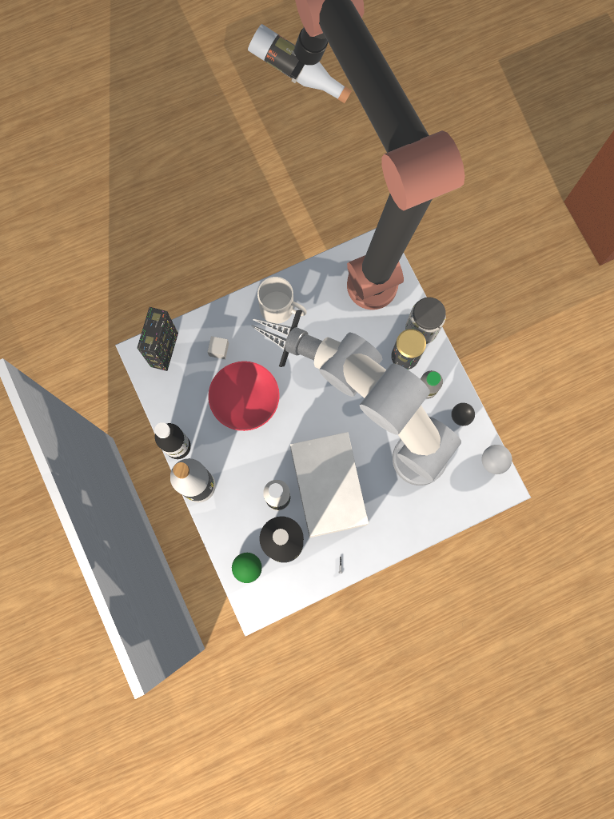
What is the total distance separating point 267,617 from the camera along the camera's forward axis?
1.928 meters

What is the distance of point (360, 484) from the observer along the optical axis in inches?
78.15

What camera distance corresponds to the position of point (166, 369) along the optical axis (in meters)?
2.020

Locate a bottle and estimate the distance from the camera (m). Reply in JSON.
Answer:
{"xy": [289, 61], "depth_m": 1.819}

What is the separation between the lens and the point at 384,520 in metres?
1.970

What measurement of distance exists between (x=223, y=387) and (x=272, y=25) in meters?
1.815

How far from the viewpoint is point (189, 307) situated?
9.854 ft

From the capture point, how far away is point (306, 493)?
189.8cm

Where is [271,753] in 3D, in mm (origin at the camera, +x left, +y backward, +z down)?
(112, -2731, 1080)

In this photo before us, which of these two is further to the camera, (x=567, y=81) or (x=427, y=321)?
(x=567, y=81)

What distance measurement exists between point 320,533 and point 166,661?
0.536m

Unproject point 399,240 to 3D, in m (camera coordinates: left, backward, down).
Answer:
(-0.171, -1.616, -0.314)

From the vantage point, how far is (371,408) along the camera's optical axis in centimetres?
162.6

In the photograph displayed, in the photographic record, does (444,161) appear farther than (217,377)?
No

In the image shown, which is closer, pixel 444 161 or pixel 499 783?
pixel 444 161

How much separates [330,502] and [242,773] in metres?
1.271

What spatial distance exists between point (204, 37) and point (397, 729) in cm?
250.7

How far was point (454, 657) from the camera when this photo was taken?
2.788 metres
